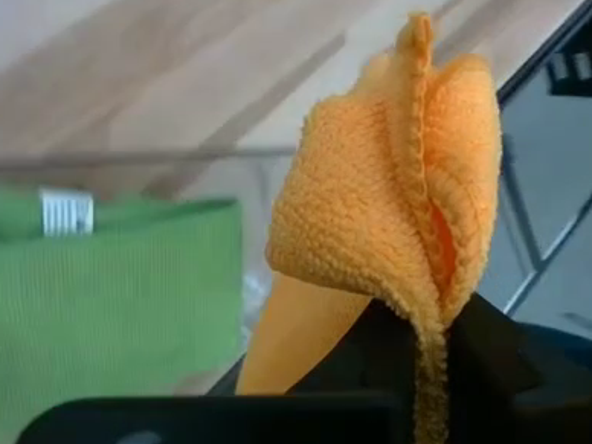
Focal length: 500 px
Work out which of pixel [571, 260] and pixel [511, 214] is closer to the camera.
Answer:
pixel [511, 214]
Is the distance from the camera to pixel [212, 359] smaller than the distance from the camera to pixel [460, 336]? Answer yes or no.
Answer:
no
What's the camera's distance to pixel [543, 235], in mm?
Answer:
2067
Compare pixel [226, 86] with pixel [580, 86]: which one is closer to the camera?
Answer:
pixel [226, 86]
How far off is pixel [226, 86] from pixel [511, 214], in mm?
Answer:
1819
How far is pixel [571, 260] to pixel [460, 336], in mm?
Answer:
2529
